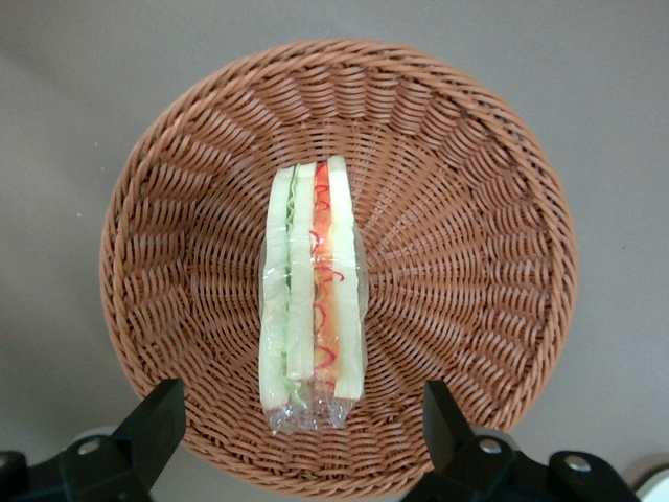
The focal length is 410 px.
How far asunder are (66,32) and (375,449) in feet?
1.17

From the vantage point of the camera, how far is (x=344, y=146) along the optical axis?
274mm

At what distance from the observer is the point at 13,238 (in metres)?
0.30

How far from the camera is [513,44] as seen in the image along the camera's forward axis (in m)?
0.27

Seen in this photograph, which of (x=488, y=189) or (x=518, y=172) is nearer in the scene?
(x=518, y=172)

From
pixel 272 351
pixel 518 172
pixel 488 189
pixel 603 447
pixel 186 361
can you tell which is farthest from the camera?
pixel 603 447

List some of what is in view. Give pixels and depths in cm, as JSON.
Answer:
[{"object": "basket", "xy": [480, 261], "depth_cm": 28.6}]

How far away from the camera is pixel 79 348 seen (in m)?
0.31

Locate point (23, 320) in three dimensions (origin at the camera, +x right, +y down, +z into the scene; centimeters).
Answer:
(-24.0, 4.9, 30.9)

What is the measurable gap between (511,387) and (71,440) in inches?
13.52

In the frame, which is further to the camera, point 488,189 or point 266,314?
point 488,189

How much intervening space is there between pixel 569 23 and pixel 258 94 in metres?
0.21

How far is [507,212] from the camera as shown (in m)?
0.26

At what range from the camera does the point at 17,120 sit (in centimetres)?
28.1

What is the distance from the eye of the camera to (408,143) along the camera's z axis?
275 millimetres

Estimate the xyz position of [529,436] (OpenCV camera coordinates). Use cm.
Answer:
(15.8, 14.8, 33.1)

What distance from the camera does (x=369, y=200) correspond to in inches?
10.91

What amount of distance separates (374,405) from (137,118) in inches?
10.61
